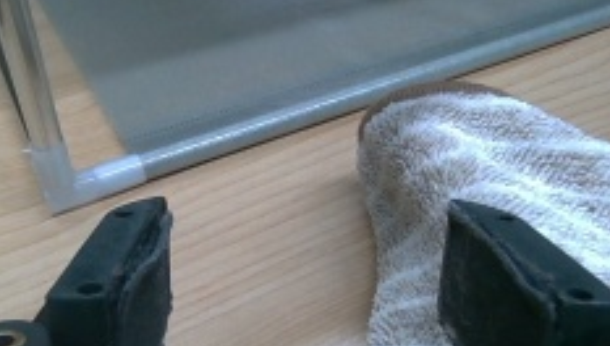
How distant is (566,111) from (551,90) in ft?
0.054

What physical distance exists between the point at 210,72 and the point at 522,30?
0.166m

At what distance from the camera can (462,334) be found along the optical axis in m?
0.094

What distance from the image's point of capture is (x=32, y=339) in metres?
0.063

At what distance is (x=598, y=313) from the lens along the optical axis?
0.232ft

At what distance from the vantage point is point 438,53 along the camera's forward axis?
0.956ft

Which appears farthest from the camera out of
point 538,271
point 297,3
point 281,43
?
point 297,3

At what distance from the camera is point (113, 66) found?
270 millimetres

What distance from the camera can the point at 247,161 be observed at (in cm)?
22.0

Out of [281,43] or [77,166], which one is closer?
[77,166]

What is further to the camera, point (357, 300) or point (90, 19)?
point (90, 19)

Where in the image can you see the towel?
(600,211)

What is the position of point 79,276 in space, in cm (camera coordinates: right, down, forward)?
(-3.0, 1.4, 7.3)

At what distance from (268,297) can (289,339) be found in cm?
1.6

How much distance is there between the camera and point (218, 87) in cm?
25.8

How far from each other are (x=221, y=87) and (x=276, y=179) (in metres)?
0.067

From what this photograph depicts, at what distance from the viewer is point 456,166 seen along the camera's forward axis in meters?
0.157

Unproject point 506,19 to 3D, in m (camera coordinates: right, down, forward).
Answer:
(0.107, -0.082, 0.323)
